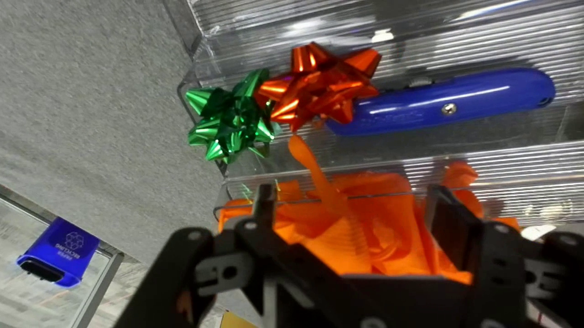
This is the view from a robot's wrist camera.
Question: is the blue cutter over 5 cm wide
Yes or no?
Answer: No

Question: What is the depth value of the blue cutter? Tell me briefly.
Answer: Depth: 19.8 cm.

